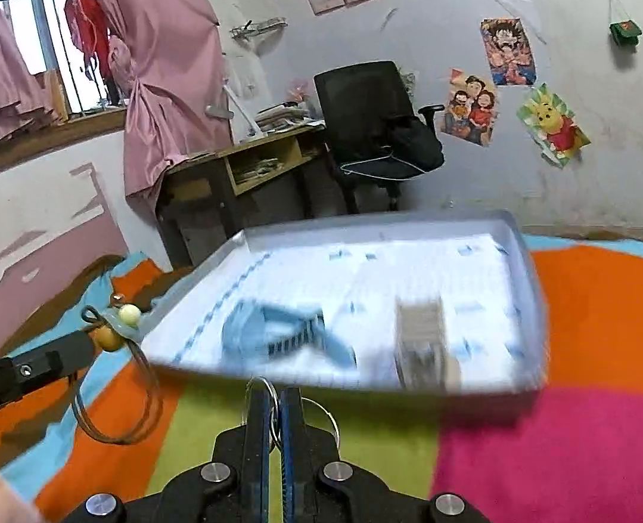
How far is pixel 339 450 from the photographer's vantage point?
0.212 meters

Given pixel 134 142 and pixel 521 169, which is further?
pixel 521 169

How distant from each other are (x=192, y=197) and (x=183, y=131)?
17.23 inches

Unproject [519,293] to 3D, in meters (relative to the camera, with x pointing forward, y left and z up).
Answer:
(0.266, -0.162, -0.021)

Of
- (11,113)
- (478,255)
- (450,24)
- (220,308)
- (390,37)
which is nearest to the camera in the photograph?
(478,255)

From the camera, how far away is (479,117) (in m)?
1.711

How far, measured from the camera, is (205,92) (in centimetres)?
145.3

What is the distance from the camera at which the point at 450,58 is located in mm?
1630

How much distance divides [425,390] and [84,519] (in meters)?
0.175

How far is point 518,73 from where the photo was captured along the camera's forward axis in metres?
1.516

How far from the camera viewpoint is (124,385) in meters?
0.324

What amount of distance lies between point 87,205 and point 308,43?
154.4cm

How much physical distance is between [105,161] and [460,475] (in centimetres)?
129.0

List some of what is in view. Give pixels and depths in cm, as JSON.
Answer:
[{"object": "black office chair", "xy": [375, 130], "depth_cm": 156.1}, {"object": "wooden desk", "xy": [241, 166], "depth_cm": 121.0}, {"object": "small pale box", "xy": [426, 342], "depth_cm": 19.3}, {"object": "shallow white rectangular tray", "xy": [521, 255], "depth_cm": 28.3}]

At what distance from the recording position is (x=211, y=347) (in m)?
0.318

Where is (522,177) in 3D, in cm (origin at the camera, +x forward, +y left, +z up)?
(173.7, -109.9, 47.6)

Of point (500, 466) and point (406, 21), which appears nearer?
point (500, 466)

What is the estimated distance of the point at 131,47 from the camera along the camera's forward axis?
114.4cm
